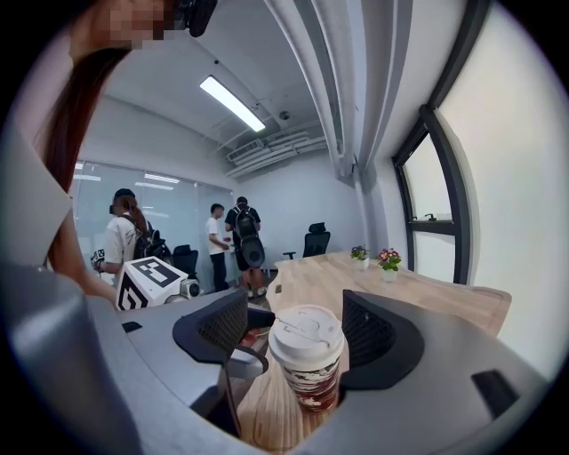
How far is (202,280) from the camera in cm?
257.5

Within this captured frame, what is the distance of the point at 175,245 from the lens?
2.164 meters

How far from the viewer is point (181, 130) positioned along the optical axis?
2172 mm

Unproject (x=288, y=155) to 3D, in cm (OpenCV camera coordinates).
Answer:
(-3.9, -169.3, 296.9)

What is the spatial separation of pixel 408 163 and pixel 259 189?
3371mm

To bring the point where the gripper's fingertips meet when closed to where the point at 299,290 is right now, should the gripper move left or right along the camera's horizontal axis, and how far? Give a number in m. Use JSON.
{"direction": "right", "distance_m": 0.053}

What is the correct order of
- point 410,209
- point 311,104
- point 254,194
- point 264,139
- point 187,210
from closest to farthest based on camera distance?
point 410,209
point 311,104
point 187,210
point 264,139
point 254,194

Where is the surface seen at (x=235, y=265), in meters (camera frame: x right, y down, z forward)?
(-1.434, 1.016, 3.291)

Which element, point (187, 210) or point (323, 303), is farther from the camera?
point (187, 210)

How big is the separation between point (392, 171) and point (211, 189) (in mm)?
3780

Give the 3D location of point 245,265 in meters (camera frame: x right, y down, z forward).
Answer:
(-0.724, 0.637, 2.093)

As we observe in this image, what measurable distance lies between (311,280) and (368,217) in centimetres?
204.7

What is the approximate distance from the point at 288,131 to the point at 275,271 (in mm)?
3465

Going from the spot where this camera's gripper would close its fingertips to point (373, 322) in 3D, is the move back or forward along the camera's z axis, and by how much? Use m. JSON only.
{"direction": "back", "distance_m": 0.053}

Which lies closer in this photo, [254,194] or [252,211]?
[252,211]

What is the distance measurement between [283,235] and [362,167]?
2.340 m

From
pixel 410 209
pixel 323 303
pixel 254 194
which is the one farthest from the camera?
pixel 254 194

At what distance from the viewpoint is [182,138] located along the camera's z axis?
2.230 meters

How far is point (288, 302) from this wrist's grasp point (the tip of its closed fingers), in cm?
51.1

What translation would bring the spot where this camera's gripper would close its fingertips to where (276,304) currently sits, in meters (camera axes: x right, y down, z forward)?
(-0.054, 0.287, 0.430)

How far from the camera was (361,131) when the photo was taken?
128.5 cm

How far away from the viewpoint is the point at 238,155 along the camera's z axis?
3.005 metres

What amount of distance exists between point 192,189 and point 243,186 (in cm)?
155.2

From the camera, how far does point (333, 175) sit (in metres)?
2.915

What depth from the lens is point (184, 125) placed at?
2.186m

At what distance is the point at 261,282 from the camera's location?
232.4cm

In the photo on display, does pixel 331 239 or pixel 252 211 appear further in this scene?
pixel 331 239
